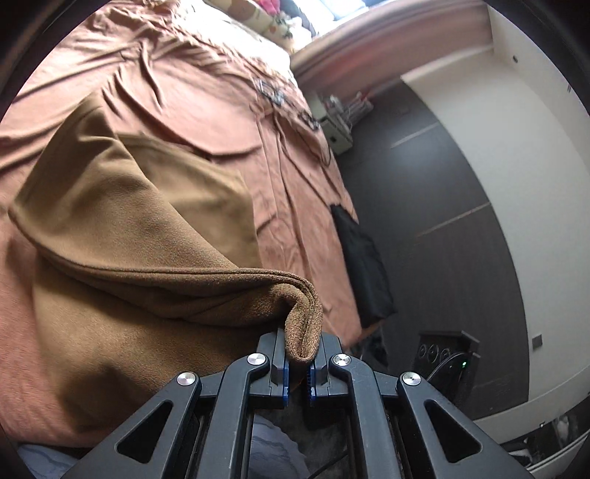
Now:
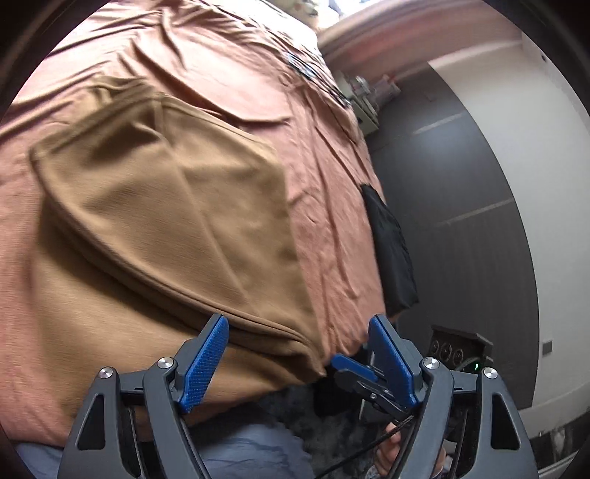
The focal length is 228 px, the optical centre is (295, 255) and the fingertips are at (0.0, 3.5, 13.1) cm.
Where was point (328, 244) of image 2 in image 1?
[297, 263]
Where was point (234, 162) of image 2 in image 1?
[206, 195]
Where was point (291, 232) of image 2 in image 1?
[259, 255]
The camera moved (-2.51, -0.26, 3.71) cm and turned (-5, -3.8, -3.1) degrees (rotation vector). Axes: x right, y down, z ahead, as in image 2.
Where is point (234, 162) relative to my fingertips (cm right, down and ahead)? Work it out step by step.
Same point in image 1: (206, 195)
Lens distortion: small
Without the rotation = (206, 195) rotated by (5, 3.8, 3.1) degrees = (225, 170)
Shift in x = 225 − 234 = -9 px, too small to triangulate
Depth by eye ≈ 25.2 cm
Right of the camera ≈ -7.4 cm
Down from the camera ≈ -11.2 cm
From the fingertips = (right, down, depth) − fingertips = (-7.4, -11.2, 25.2) − (0.0, 3.5, 13.1) = (-7.4, -14.7, 12.1) cm
Is that point where the fingertips would close? no
